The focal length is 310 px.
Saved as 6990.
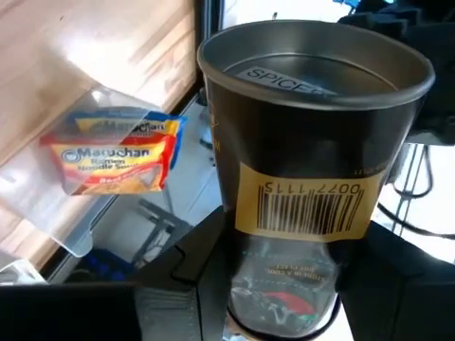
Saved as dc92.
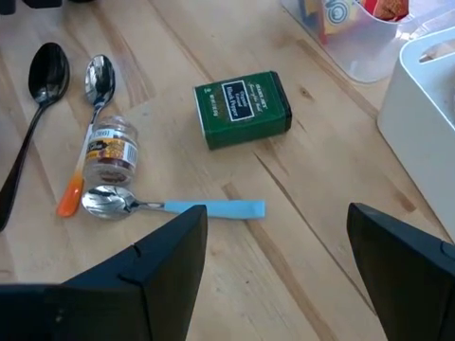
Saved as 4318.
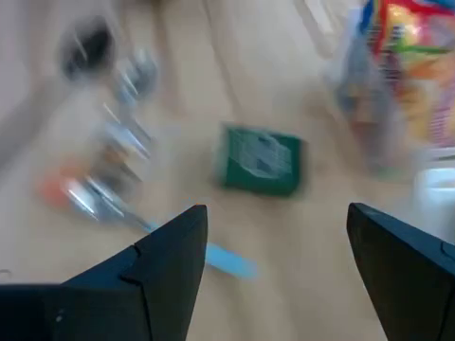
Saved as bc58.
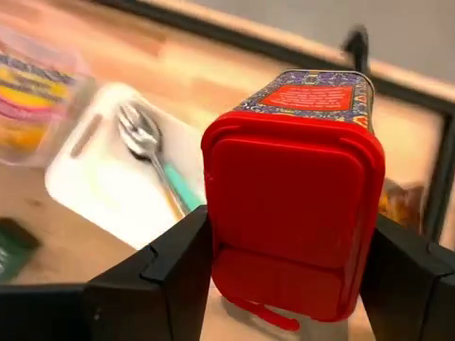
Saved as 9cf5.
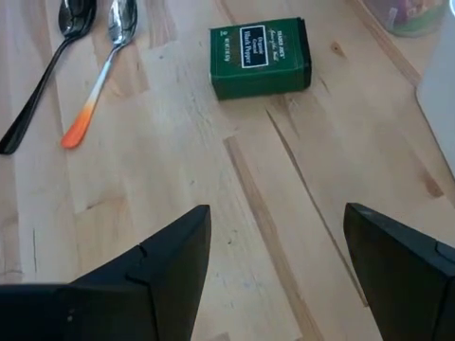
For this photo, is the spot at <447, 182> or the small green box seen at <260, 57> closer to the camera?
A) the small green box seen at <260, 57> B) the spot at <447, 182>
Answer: B
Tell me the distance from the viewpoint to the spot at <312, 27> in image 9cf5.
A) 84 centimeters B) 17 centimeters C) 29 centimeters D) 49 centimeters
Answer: C
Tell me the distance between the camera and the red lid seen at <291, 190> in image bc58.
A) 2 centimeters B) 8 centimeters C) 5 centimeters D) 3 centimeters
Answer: B
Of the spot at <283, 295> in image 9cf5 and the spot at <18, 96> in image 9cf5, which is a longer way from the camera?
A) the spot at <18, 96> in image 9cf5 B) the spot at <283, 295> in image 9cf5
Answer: A
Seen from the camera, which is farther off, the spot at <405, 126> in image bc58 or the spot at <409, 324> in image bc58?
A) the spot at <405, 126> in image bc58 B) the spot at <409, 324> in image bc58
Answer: A
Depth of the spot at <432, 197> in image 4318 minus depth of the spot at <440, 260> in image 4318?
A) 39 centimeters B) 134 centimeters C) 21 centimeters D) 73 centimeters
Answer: C
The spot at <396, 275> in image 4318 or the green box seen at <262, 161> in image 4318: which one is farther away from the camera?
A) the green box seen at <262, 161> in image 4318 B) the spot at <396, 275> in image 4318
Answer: A
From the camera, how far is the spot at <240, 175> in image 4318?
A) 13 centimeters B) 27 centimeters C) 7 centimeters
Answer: B
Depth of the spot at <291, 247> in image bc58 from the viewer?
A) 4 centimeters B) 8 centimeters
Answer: B
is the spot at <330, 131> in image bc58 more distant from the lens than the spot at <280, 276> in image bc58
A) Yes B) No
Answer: B
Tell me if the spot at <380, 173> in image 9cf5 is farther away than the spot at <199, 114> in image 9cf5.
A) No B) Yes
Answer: A
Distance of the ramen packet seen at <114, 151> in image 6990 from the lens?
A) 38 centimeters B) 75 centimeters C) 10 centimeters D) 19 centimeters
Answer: A
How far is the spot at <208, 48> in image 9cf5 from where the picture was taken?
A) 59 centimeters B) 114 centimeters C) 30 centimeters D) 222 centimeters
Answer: C
